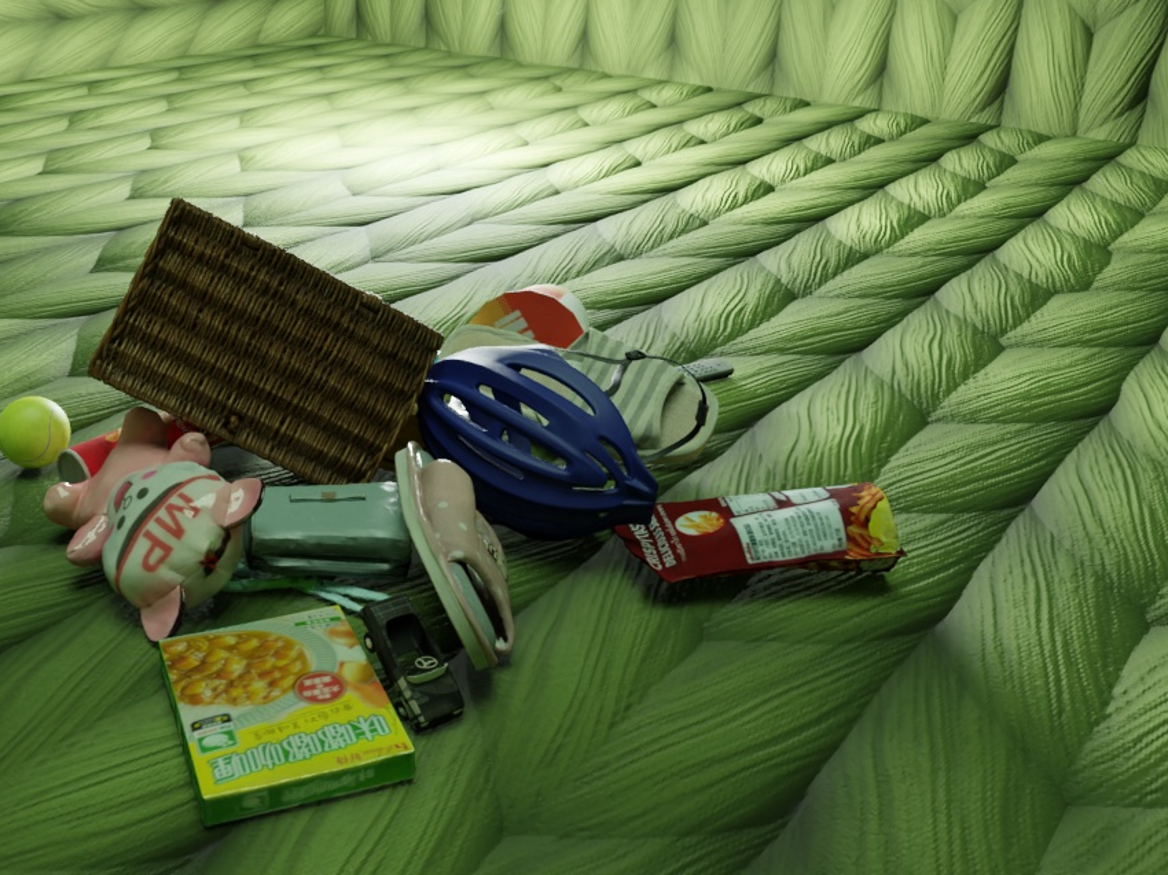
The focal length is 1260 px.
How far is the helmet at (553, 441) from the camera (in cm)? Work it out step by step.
Edges: (457, 352), (610, 528)
True size parallel to the image plane: about 19.8 cm
Size in pixels = sqrt((610 - 457)^2 + (528 - 352)^2) = 233 px
Depth = focal length * true size / size in pixels = 1260 * 19.8 / 233 = 107.1 cm
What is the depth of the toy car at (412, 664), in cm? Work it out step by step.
Edges: (378, 600), (442, 724)
True size parallel to the image plane: about 9.3 cm
Size in pixels = sqrt((442 - 378)^2 + (724 - 600)^2) = 140 px
Depth = focal length * true size / size in pixels = 1260 * 9.3 / 140 = 83.7 cm
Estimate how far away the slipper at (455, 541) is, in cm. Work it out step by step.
Edges: (408, 442), (509, 654)
True size parallel to the image plane: about 17.6 cm
Size in pixels = sqrt((509 - 408)^2 + (654 - 442)^2) = 235 px
Depth = focal length * true size / size in pixels = 1260 * 17.6 / 235 = 94.4 cm
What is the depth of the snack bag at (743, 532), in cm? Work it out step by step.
Edges: (618, 536), (895, 521)
True size parallel to the image plane: about 22.1 cm
Size in pixels = sqrt((895 - 618)^2 + (536 - 521)^2) = 277 px
Depth = focal length * true size / size in pixels = 1260 * 22.1 / 277 = 100.5 cm
